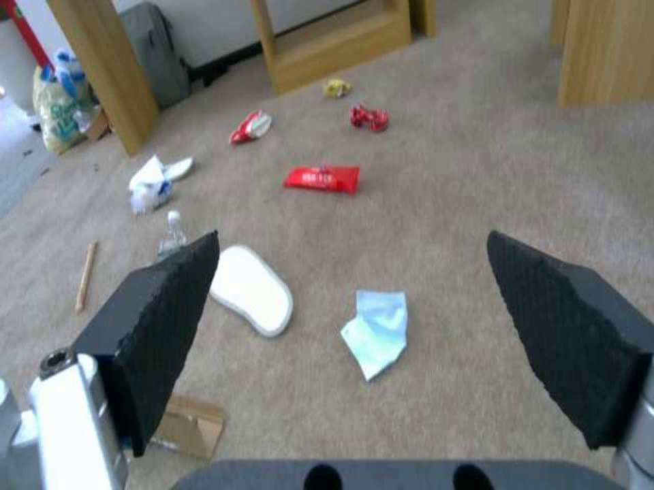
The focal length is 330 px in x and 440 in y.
From the camera, how far is point (257,445)? Answer: Approx. 50.4 cm.
I'd like the distance from the camera to point (321,105). Answer: Approx. 120.3 cm.
Please determine how far apart point (479,35) and point (310,352) are. Answer: Approx. 112.4 cm.
For this image, is the camera closer to point (310,352) or not, when compared with point (45,93)? Write 1 for yes and 0 for no. Answer: 1
I'm trying to tell which is farther from the camera, point (479,35) or point (95,156). Answer: Point (95,156).
Is point (415,248) at less than 36 cm from the camera? Write 1 for yes and 0 for no. Answer: 0
Between point (45,93) and point (321,105), how far is it? Answer: Approx. 154.7 cm.
